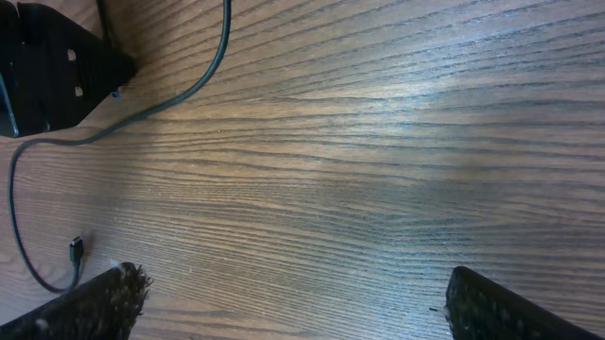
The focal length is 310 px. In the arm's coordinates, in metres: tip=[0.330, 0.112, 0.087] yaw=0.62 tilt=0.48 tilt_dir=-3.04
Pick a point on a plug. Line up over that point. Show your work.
Plug: at (77, 246)
Where the gripper would land: (367, 199)
Offset right in the picture ~ -0.301 m
Offset up in the picture ~ -0.093 m
Picture right, in the arm's axes = (cos(yaw), sin(yaw)) = (cos(0.62), sin(0.62)) = (0.814, 0.581)
Picture up, in the arm's axes = (-sin(yaw), cos(yaw)) = (-0.581, 0.814)
Move = offset right * picture right + offset up * picture up = -0.301 * (0.814, 0.581) + (-0.093) * (-0.581, 0.814) = (-0.191, -0.251) m
New position = tip + move = (0.330, 0.112) + (-0.191, -0.251) = (0.139, -0.139) m
Distance to move = sqrt((-0.191)**2 + (-0.251)**2) = 0.315 m
Lined up already (within 0.02 m)? 0.315 >= 0.02, so no
